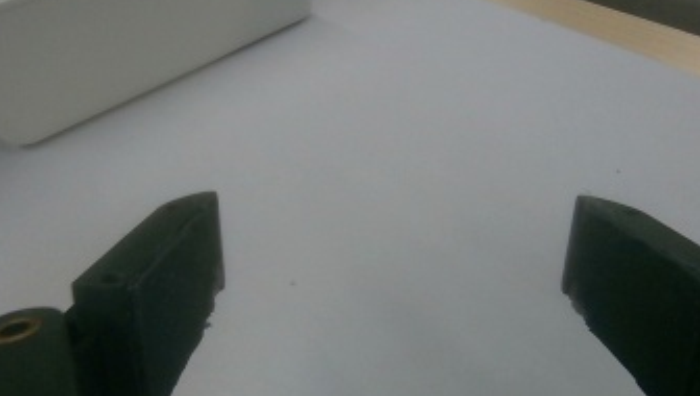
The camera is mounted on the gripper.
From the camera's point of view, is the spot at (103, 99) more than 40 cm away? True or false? false
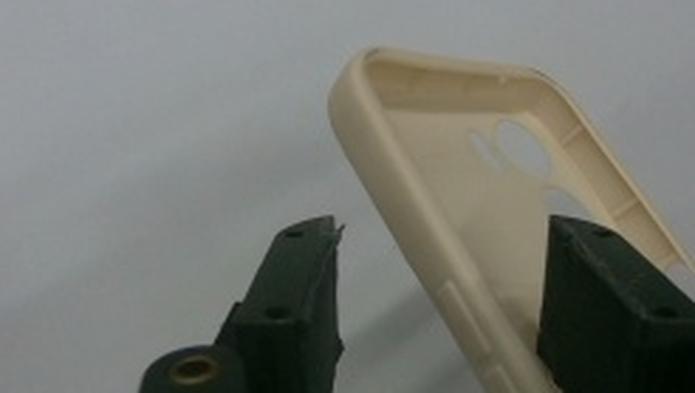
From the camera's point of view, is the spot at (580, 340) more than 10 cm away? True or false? false
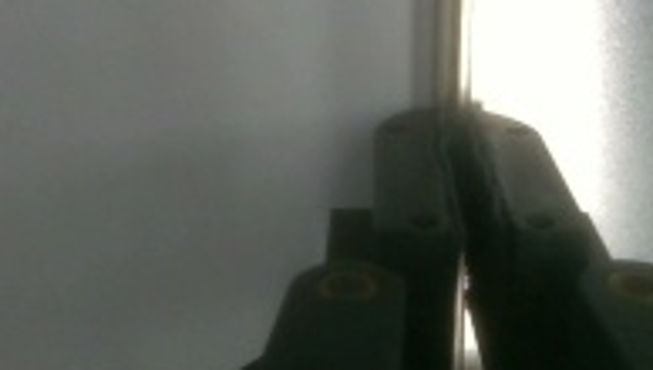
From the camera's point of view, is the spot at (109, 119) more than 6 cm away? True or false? true
